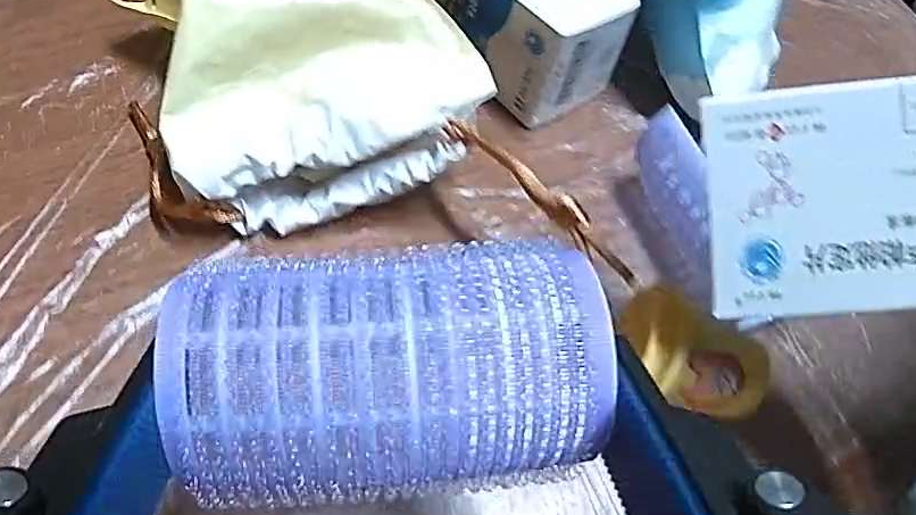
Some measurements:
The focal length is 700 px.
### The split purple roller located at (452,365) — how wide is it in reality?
around 3.8 centimeters

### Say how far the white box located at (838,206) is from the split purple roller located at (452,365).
around 10.1 centimeters

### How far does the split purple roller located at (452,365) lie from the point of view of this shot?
around 9.5 centimeters

